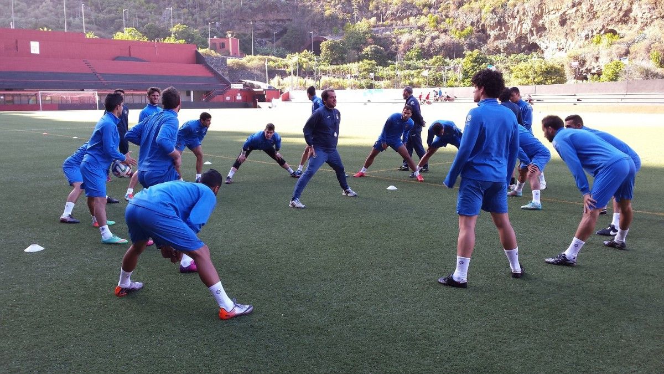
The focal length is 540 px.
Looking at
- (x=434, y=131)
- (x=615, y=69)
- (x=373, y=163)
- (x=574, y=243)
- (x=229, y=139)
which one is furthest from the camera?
(x=615, y=69)

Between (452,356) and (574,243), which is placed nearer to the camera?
(452,356)

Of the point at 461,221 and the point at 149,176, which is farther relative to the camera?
the point at 149,176

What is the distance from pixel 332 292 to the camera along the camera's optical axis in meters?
4.90

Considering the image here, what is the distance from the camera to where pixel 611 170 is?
17.9 feet

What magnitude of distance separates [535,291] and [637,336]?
3.36 ft

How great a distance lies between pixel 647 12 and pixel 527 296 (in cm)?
8607

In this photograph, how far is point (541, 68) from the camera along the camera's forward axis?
52.4 m

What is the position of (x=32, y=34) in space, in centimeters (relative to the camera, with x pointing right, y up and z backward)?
(-3554, 1811, -6438)

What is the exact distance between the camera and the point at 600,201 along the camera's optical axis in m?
5.48

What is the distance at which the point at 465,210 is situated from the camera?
4.84 meters

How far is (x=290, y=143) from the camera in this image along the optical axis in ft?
64.5

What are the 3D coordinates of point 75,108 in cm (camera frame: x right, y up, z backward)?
(-2589, 787, -5478)

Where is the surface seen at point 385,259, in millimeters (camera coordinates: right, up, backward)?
(589, -791, -5922)

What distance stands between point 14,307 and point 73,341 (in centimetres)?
102

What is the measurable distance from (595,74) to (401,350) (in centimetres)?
6573

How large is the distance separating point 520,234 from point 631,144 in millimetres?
12883

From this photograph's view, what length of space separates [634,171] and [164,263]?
511 cm

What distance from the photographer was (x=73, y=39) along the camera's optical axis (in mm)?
67562

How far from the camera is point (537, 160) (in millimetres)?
8203

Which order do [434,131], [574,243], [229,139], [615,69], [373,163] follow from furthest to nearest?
[615,69] > [229,139] > [373,163] > [434,131] > [574,243]

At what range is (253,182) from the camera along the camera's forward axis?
11.3m

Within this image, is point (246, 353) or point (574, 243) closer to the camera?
point (246, 353)
